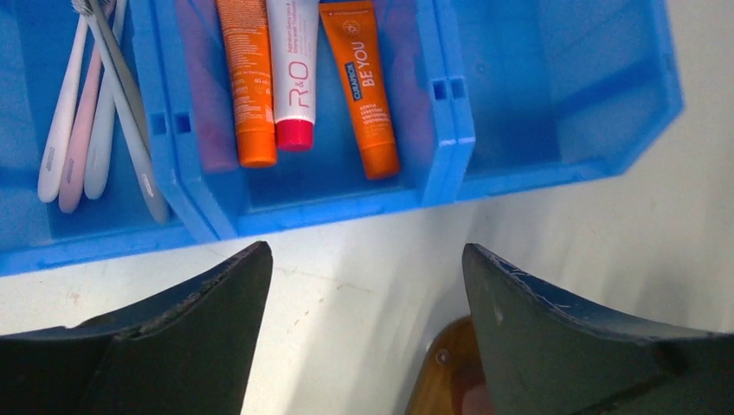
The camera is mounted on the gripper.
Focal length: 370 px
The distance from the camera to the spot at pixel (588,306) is 9 centimetres.
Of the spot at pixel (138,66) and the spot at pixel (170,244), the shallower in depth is the spot at pixel (138,66).
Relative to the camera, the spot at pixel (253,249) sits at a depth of 13 centimetres.
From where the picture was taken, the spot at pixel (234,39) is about 29 centimetres away.
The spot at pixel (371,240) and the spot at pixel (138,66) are 20 centimetres apart.
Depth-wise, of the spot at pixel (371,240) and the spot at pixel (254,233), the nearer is the spot at pixel (254,233).
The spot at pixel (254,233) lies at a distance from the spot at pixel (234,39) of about 15 centimetres.
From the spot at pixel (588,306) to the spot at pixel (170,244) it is 24 centimetres.
